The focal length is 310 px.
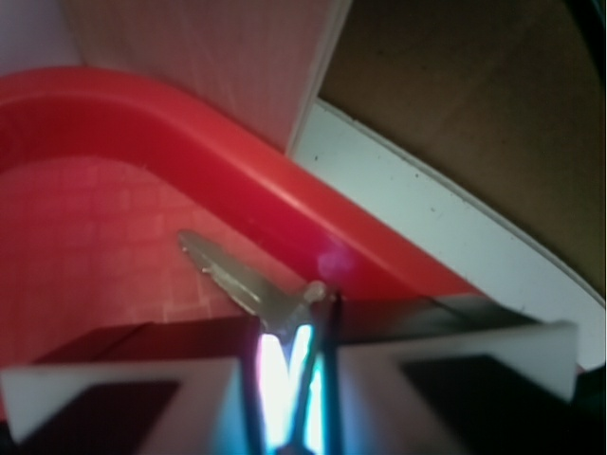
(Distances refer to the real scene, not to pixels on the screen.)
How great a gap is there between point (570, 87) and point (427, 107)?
0.122ft

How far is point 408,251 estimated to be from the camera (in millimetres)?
69

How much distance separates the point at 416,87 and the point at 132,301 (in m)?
0.098

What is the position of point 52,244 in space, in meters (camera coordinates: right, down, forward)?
(-0.058, 0.003, 0.073)

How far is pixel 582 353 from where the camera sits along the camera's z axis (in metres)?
0.096

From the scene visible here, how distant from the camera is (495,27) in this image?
6.9 centimetres

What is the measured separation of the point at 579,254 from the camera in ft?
0.330

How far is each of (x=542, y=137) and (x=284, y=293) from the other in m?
0.083

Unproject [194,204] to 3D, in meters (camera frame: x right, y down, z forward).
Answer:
(-0.025, -0.007, 0.083)

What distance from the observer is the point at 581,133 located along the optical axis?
0.243 feet

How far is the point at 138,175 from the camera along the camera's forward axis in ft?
0.272

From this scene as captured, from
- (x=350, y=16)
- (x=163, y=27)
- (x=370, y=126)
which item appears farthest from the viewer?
(x=370, y=126)

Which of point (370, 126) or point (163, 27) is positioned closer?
point (163, 27)

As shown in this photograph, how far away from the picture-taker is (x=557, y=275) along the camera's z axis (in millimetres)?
105

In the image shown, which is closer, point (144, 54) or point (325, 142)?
point (144, 54)

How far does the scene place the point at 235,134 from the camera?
7.2 cm

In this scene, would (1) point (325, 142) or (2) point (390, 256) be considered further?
(1) point (325, 142)

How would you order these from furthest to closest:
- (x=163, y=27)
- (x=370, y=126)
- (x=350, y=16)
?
(x=370, y=126), (x=350, y=16), (x=163, y=27)

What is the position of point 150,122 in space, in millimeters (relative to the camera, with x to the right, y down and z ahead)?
(-33, -26, 73)

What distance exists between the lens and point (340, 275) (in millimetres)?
73

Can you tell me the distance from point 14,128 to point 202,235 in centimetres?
5.4

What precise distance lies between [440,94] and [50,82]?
105 millimetres

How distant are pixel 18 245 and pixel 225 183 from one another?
0.053 m
